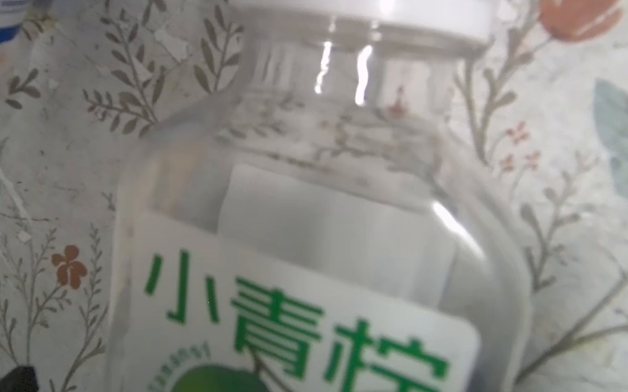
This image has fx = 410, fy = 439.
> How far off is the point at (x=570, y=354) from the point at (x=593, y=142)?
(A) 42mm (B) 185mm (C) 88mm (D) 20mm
(A)
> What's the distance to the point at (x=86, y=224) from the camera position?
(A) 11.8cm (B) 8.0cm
(A)
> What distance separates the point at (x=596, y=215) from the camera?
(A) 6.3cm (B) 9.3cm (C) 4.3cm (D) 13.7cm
(B)
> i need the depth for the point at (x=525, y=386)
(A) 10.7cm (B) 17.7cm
(A)
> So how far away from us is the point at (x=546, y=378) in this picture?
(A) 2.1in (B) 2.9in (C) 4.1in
(C)
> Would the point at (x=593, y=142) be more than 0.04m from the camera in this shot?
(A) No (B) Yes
(B)
